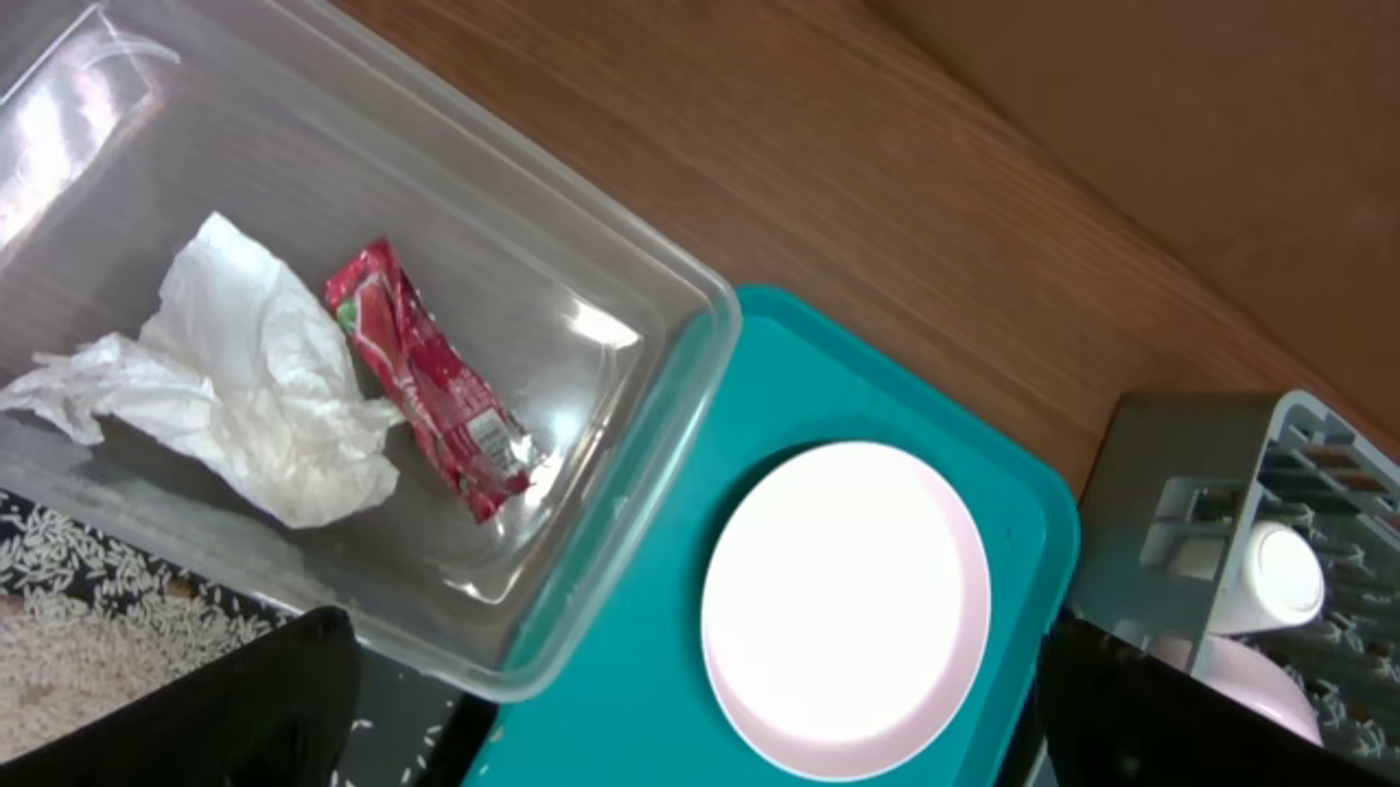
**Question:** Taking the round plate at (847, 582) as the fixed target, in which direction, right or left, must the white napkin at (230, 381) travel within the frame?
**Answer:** Right.

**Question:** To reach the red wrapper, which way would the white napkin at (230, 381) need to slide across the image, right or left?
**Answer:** Right.

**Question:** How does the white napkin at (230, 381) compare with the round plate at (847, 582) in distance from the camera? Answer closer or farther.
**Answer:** Closer.

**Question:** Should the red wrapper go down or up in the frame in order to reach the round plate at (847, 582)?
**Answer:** Down.

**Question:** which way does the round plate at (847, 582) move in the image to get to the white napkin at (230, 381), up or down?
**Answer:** Up.

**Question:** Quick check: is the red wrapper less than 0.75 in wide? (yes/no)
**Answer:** No.

